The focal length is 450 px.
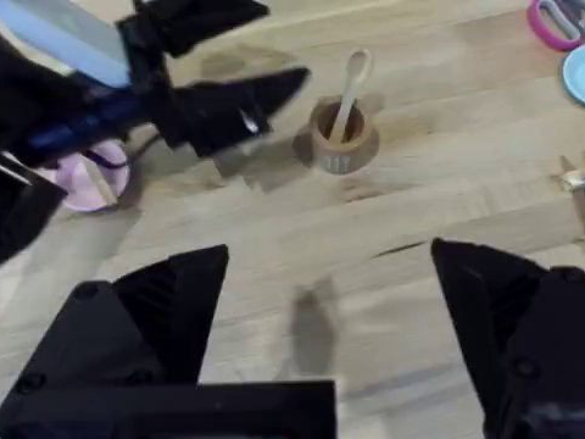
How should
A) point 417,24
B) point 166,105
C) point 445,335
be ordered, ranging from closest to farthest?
point 166,105 → point 445,335 → point 417,24

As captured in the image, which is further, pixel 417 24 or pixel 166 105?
pixel 417 24

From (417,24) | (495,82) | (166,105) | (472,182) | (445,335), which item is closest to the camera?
(166,105)

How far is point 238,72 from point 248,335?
0.28 meters

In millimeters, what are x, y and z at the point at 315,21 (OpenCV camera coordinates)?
(26, -229, 511)

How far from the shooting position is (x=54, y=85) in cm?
32.0

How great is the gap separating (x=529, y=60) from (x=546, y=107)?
6.0 cm

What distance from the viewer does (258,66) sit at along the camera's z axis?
50.0 cm

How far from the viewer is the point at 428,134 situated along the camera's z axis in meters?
0.46

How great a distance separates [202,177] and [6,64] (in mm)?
208

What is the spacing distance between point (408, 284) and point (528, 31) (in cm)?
32.2

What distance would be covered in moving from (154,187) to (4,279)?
16.7cm

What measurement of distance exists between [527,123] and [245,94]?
11.94 inches

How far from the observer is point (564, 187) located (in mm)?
423

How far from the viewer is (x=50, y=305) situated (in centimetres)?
44.5

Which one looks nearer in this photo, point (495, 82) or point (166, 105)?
point (166, 105)

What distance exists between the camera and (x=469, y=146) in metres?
0.45

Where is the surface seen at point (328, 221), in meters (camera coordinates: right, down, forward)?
(0.036, 0.002, 0.441)

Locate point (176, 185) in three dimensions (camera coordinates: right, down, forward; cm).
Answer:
(-11.9, -3.5, 46.8)

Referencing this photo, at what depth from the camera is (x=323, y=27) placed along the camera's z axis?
507 mm

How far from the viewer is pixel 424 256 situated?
1.382 ft

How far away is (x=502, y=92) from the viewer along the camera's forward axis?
0.46 meters

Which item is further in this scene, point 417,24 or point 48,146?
point 417,24
